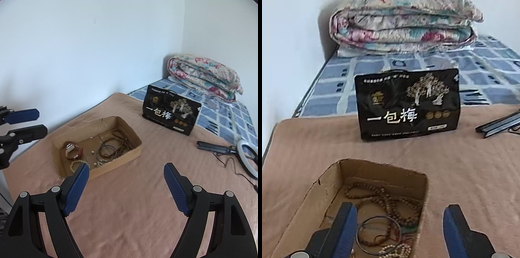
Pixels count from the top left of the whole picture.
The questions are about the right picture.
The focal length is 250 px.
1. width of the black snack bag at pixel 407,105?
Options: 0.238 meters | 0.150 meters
0.150 meters
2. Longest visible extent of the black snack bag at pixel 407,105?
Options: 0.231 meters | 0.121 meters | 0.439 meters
0.231 meters
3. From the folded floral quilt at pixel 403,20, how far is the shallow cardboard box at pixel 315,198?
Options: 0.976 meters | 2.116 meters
0.976 meters
